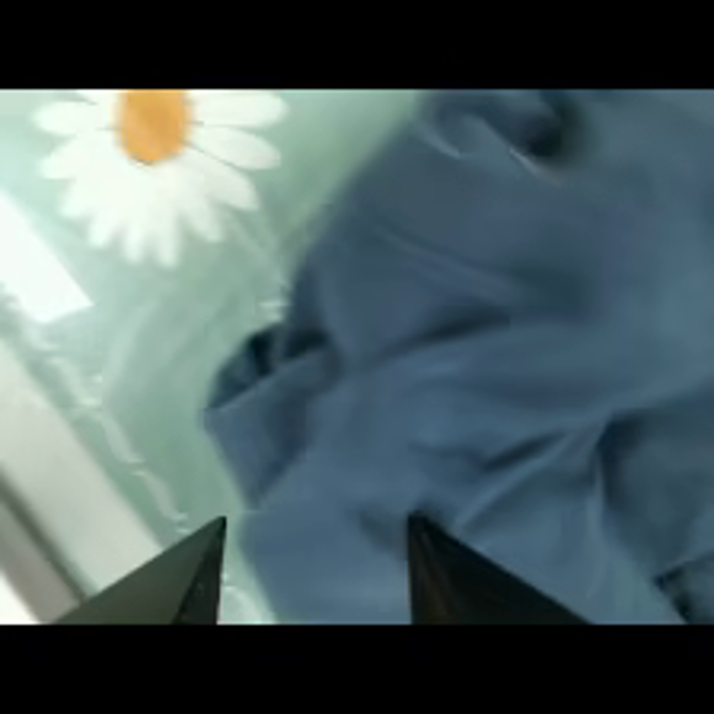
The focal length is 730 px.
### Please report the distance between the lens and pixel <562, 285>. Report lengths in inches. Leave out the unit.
10.9

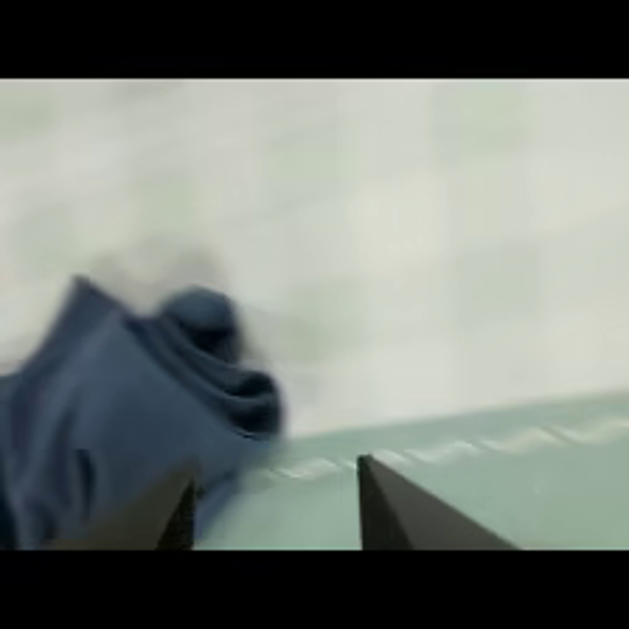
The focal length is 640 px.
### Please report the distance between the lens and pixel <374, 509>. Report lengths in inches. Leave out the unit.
6.9

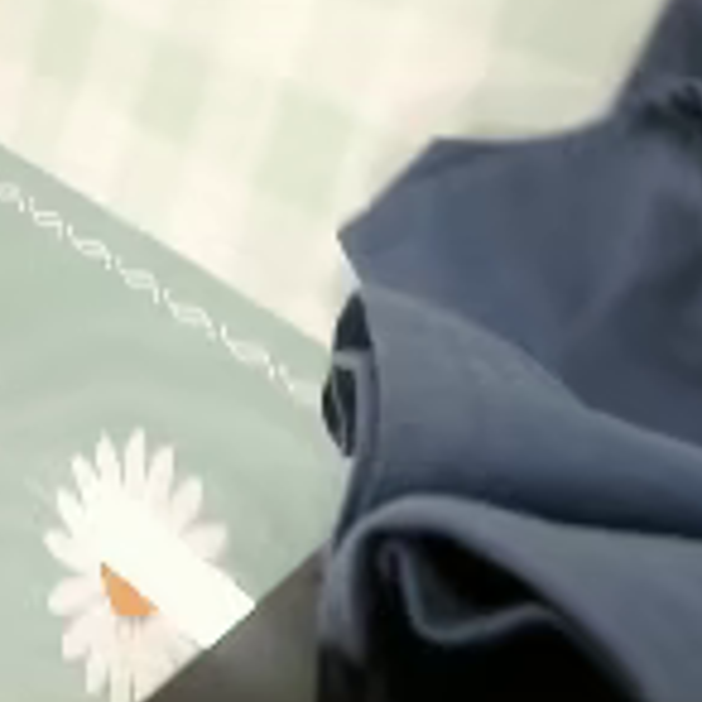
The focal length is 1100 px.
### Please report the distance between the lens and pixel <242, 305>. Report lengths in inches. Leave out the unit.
17.5

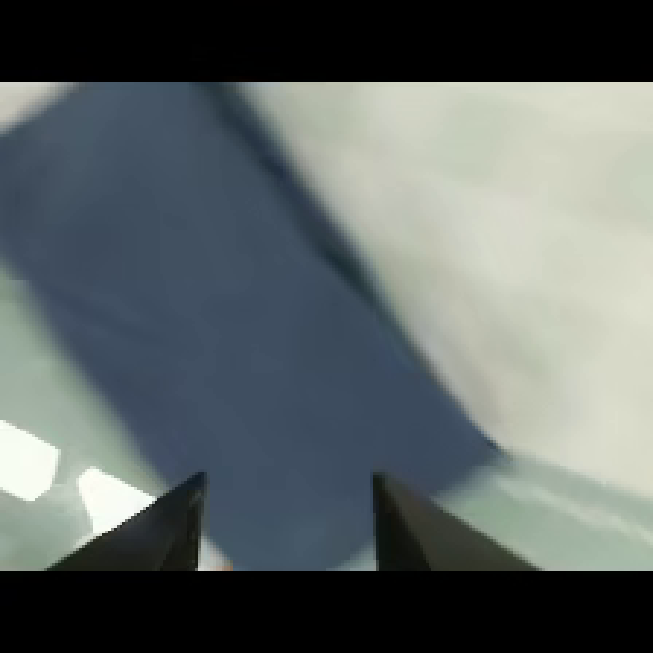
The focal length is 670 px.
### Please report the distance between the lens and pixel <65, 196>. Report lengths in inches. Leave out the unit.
16.2

